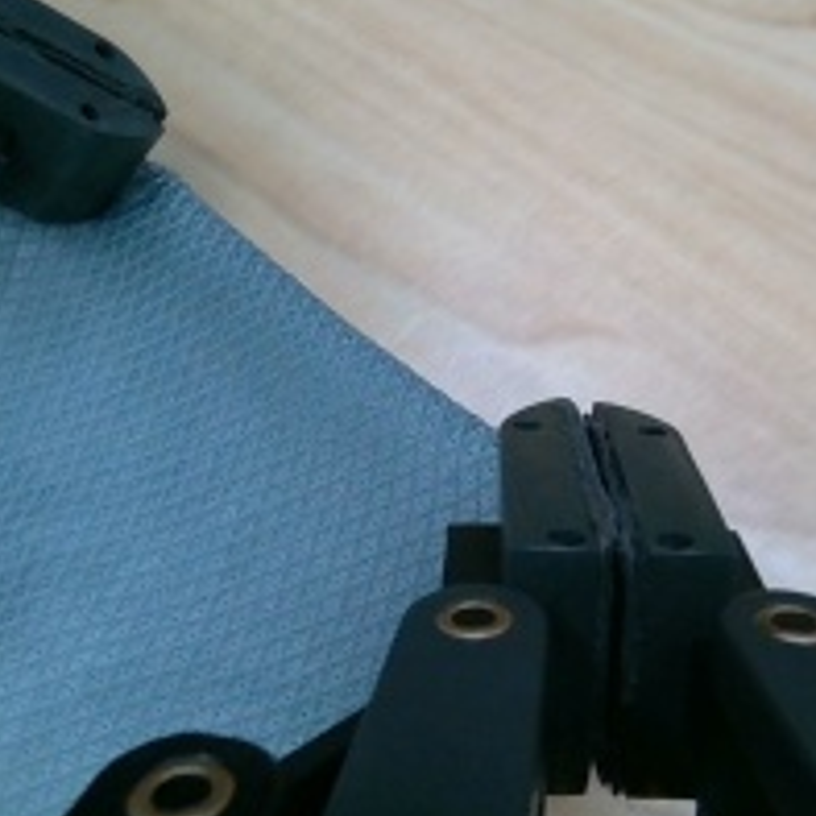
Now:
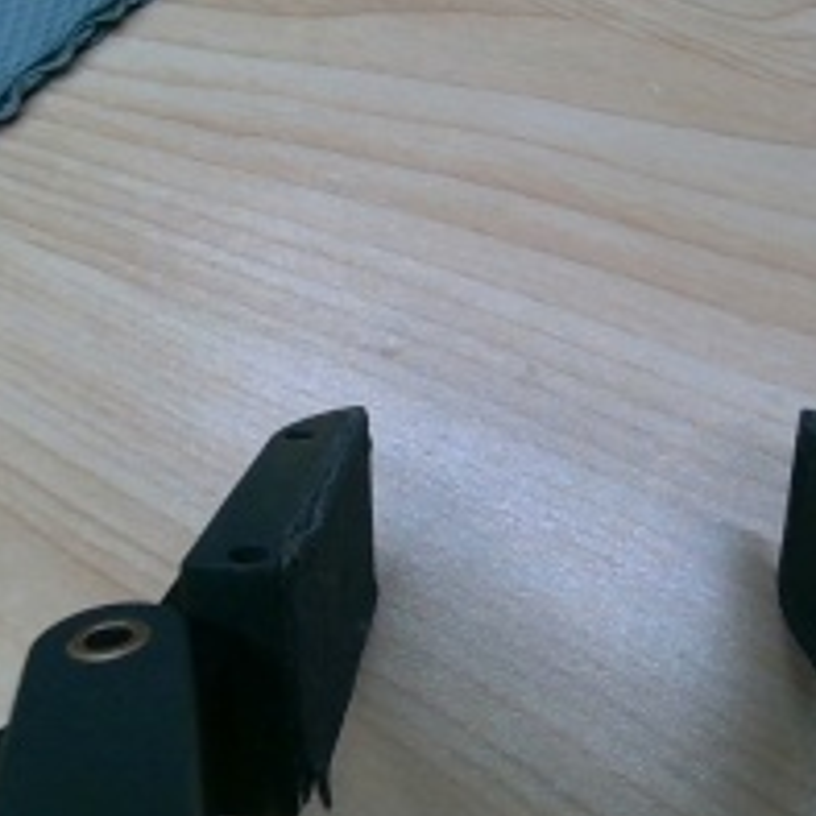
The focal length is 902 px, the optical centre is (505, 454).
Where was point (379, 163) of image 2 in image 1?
out of view
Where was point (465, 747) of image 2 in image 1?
out of view
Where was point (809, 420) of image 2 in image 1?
on the gripper
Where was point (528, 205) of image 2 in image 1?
out of view
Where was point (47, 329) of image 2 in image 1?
out of view
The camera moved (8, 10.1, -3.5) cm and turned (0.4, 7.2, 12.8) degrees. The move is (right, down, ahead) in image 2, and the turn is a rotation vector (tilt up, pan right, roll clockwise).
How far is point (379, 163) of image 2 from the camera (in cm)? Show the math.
Same point in image 1: out of view, so can't triangulate
Depth by eye: about 14.4 cm
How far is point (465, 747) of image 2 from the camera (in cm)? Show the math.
Same point in image 1: out of view, so can't triangulate
Depth by eye: about 10.0 cm
